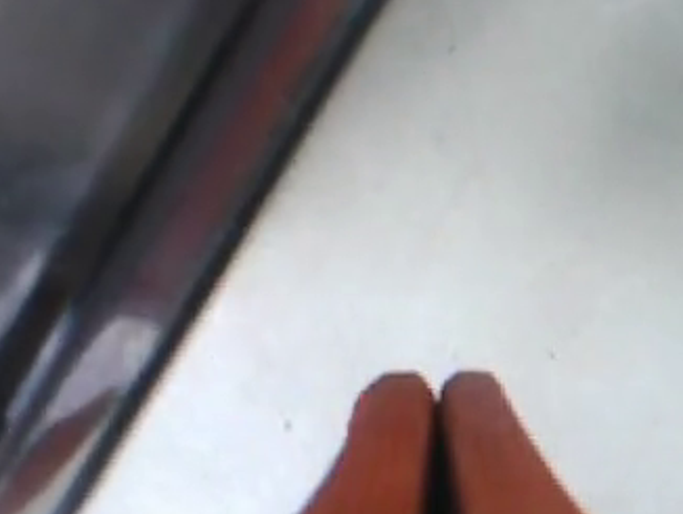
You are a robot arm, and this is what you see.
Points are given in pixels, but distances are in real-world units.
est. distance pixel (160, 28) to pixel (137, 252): 38 mm
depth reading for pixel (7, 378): 187 mm
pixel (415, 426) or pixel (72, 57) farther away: pixel (72, 57)
